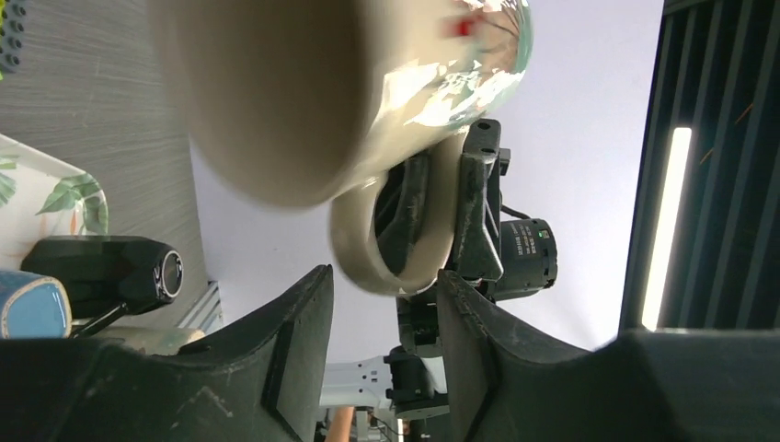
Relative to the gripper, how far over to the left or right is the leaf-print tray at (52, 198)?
It's 32.9 cm to the left.
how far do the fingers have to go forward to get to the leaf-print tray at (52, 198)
The leaf-print tray at (52, 198) is 18.5 cm ahead.
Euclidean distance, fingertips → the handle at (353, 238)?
That's about 1.7 cm.
